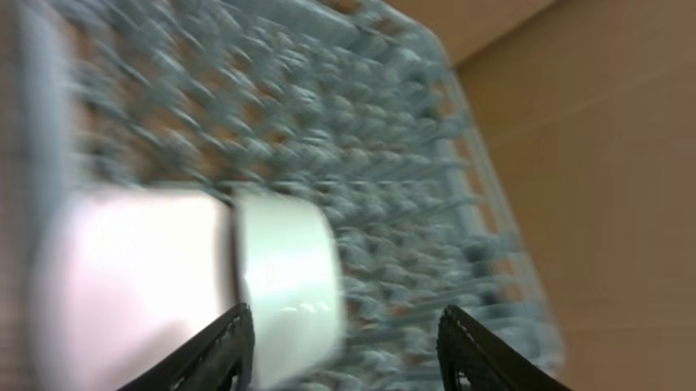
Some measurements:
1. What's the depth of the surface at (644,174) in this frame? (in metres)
0.542 m
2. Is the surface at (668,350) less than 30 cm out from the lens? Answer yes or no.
no
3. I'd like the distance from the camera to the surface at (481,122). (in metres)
0.717 m
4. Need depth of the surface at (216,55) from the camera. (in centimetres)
33.7 cm
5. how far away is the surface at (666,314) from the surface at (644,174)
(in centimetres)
21.3 cm
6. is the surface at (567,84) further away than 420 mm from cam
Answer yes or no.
yes
